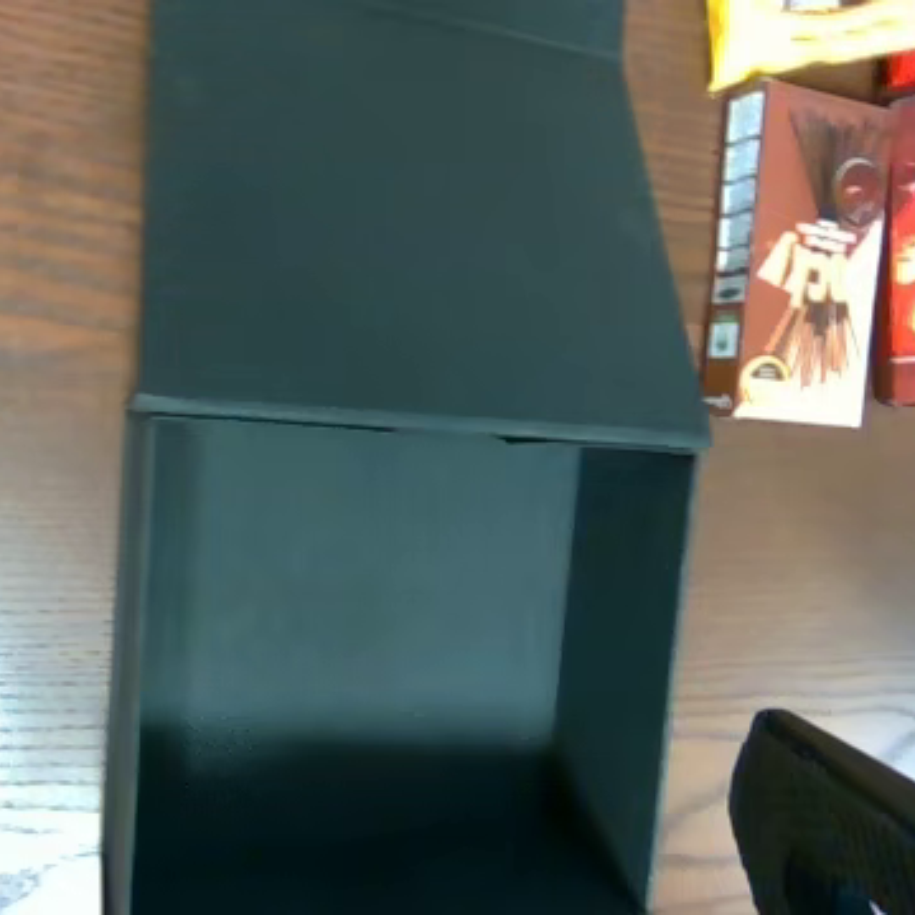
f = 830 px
Q: How much up or down, in tool terms, separates the jaws' aim from the brown box at (x=804, y=138)? In millimeters, please. Return JSON. Use signs: + is up.
A: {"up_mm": 40}
Q: Can you see if the brown box at (x=804, y=138) is left of the fingertips? Return JSON.
A: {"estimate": false}
Q: Estimate depth: the yellow packet. In millimeters, please. Return JSON.
A: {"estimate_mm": 359}
Q: How much should the hand move in the plane normal to the approach direction to point right at the yellow packet? In millimeters, please. Return JSON. Use signs: + is right and up.
A: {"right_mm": 187, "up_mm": 81}
